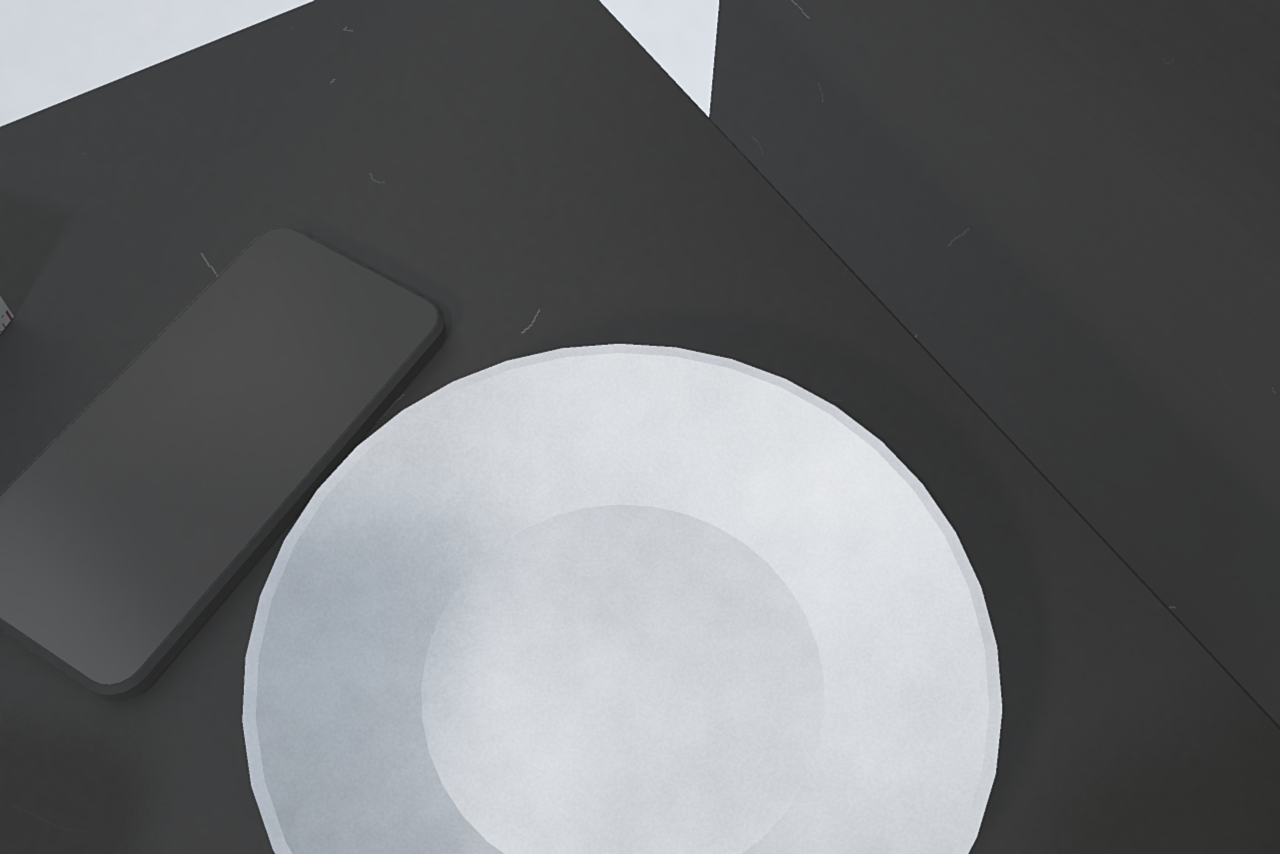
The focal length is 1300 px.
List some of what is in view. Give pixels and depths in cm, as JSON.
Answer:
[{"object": "plate", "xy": [622, 628], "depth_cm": 33.2}]

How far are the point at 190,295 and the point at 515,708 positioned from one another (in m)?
0.166

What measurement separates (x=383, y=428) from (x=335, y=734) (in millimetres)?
79

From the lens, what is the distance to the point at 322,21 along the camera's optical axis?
0.452 metres

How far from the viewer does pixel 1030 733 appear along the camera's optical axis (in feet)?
1.063

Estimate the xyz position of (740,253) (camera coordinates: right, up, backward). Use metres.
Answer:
(0.031, 0.054, -0.402)

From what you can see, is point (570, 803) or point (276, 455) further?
point (276, 455)

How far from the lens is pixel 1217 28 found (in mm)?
374

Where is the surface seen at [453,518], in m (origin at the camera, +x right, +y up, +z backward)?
(-0.049, -0.024, -0.342)

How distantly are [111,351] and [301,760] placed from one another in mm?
149

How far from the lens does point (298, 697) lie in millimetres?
306

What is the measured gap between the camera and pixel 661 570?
0.341 metres

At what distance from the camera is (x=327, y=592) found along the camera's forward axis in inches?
12.64

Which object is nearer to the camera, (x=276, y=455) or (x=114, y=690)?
(x=114, y=690)

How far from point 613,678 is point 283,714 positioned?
80 mm

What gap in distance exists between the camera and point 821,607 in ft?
1.097

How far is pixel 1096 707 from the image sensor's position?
0.328 meters

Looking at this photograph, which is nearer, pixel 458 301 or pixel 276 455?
pixel 276 455
